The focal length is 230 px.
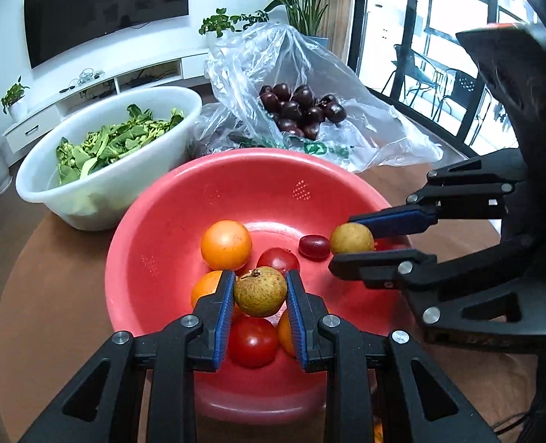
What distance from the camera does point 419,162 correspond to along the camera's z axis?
0.712 feet

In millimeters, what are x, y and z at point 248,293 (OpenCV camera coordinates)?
(-11, 34, 104)

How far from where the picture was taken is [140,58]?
4.225ft

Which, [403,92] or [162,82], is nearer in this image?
[162,82]

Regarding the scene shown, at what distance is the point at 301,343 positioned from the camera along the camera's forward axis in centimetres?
7.3

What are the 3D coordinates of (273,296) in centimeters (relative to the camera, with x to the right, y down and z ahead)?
(0.1, 3.5, 10.5)

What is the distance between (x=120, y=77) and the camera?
1.190m

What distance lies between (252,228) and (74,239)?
19.8 cm

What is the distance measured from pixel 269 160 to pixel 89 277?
0.646 feet

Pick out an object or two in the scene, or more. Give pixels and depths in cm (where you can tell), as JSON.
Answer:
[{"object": "red basin", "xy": [177, 203], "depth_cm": 16.6}, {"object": "small red oblong fruit", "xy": [314, 246], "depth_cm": 18.2}, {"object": "tabletop", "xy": [54, 278]}]

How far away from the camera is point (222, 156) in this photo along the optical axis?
18.5 cm

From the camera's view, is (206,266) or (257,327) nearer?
(257,327)

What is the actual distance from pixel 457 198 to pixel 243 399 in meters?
0.151

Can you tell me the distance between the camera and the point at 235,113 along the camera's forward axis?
20.7 cm

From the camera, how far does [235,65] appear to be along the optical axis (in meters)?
0.206

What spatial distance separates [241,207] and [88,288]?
0.529 feet

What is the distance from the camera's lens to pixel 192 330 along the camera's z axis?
71 mm

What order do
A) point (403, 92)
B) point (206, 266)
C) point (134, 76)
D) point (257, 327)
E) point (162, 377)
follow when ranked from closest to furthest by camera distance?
point (162, 377)
point (257, 327)
point (206, 266)
point (134, 76)
point (403, 92)
